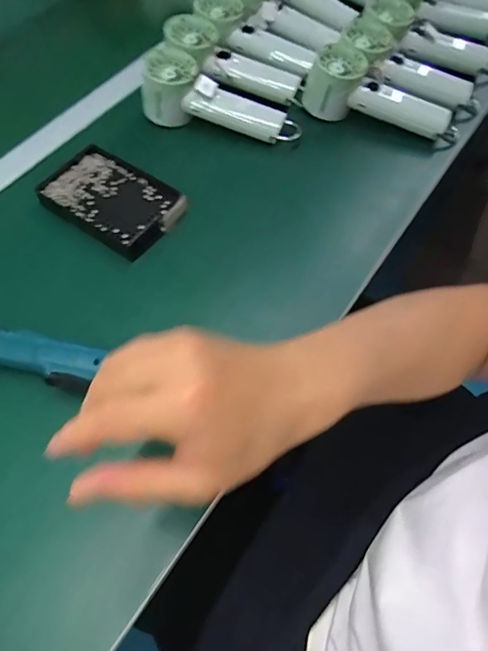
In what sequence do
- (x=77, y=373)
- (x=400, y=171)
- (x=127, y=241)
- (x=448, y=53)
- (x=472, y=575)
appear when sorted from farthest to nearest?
(x=448, y=53) → (x=400, y=171) → (x=127, y=241) → (x=77, y=373) → (x=472, y=575)

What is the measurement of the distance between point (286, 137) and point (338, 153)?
0.213 ft

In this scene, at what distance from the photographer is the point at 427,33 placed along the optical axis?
22.58 inches

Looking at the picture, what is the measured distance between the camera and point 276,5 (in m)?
0.60

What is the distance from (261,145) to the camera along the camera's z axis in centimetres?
54.6

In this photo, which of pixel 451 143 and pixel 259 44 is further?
pixel 259 44

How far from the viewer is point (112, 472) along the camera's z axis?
0.24m

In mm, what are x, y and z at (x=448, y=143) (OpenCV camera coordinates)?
(248, -220, 537)

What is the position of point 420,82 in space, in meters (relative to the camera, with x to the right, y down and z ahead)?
(0.229, -0.316, 0.576)

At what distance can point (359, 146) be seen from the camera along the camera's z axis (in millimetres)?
534

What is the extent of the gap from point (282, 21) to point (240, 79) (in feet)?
0.54

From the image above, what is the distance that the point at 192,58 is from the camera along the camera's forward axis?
1.727 feet

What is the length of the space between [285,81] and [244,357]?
0.44m

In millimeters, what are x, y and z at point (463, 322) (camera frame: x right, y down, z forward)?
(180, -2, 363)

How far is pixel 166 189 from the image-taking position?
47.3cm

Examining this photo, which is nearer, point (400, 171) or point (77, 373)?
point (77, 373)

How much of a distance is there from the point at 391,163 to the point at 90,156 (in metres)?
0.35

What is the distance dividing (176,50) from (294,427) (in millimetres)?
494

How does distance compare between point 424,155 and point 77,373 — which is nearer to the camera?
point 77,373

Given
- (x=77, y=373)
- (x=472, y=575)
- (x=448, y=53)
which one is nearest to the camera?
(x=472, y=575)

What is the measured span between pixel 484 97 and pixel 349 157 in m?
0.22

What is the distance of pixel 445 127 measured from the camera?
53.5 cm

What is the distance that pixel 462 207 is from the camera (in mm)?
941
